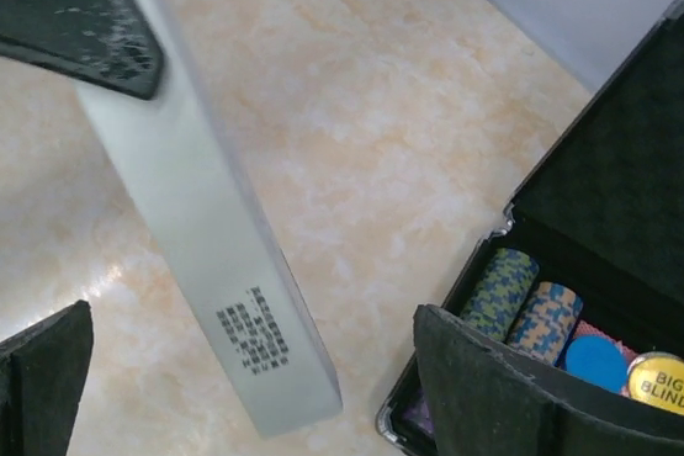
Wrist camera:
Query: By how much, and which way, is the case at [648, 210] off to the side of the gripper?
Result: Right 30.3 centimeters.
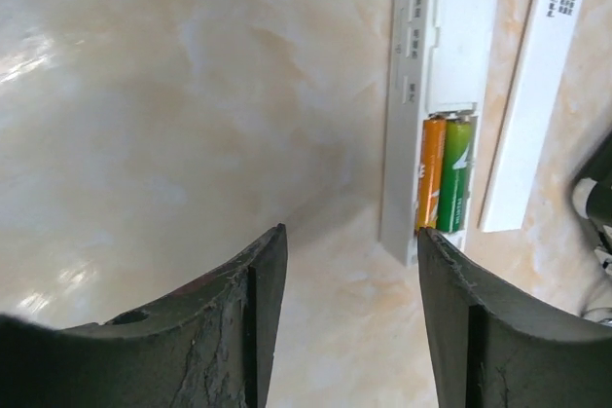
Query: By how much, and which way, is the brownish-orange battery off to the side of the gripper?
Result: Right 2.8 centimeters.
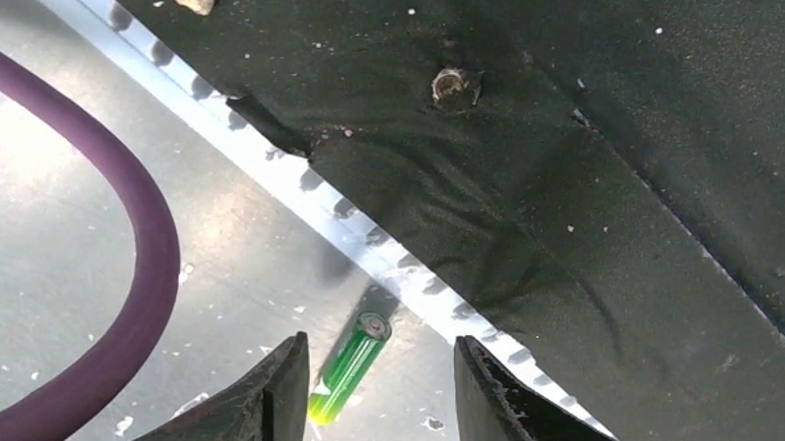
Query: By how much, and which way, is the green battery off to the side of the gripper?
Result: Left 1.3 centimeters.
